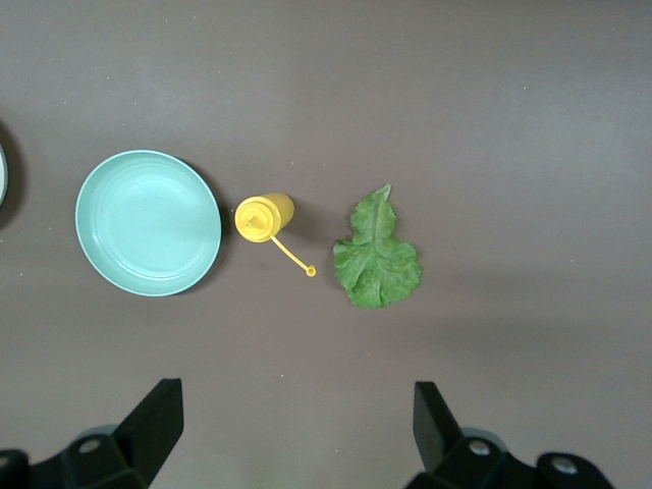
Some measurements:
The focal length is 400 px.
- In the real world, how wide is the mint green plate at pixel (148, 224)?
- 199 millimeters.
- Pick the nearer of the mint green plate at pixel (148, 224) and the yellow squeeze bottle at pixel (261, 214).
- The yellow squeeze bottle.
